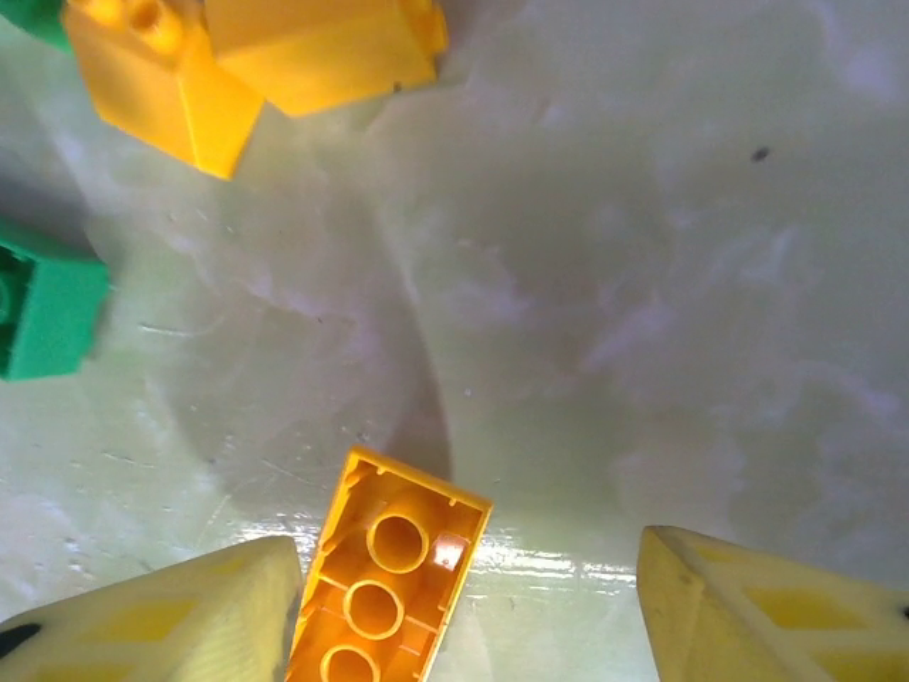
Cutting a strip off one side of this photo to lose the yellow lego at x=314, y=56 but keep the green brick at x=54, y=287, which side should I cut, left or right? right
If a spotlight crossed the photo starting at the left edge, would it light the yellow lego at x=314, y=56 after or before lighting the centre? before
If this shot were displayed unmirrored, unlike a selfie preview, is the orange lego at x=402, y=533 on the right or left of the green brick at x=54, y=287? right
